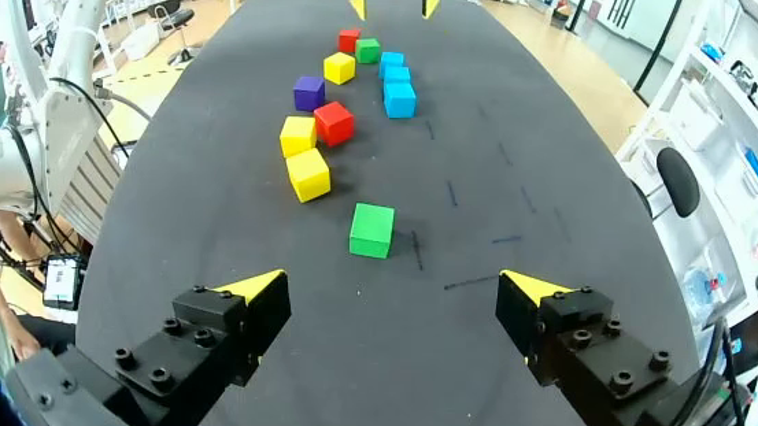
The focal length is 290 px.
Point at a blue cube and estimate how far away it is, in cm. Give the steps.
Pixel: (399, 93)
Endpoints: (400, 82), (400, 118)
Apparent size = 118 − 82 = 36 px
Physical size ≈ 4.3 cm
Depth = focal length × physical size / apparent size = 290 × 4.3 / 36 = 34.6 cm
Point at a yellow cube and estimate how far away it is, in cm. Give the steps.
Pixel: (307, 169)
Endpoints: (300, 154), (318, 196)
Apparent size = √((318 − 300)² + (196 − 154)²) = 46 px
Physical size ≈ 3.9 cm
Depth = focal length × physical size / apparent size = 290 × 3.9 / 46 = 24.6 cm
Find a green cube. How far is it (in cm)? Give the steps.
Pixel: (372, 221)
Endpoints: (367, 255), (375, 205)
Apparent size = √((375 − 367)² + (255 − 205)²) = 51 px
Physical size ≈ 4.0 cm
Depth = focal length × physical size / apparent size = 290 × 4.0 / 51 = 22.7 cm
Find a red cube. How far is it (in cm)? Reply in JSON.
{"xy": [335, 122], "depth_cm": 27.7}
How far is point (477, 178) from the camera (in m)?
0.295
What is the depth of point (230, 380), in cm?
5.1
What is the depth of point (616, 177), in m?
0.336
